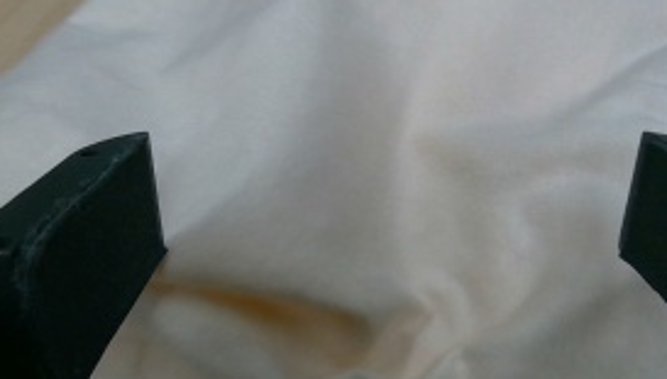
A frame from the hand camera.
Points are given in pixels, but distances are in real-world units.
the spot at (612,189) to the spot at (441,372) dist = 2.4 inches
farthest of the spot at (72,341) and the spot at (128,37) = the spot at (128,37)
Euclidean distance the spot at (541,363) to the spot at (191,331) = 3.0 inches
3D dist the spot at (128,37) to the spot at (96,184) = 5.3 inches
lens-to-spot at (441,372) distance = 4.5 inches
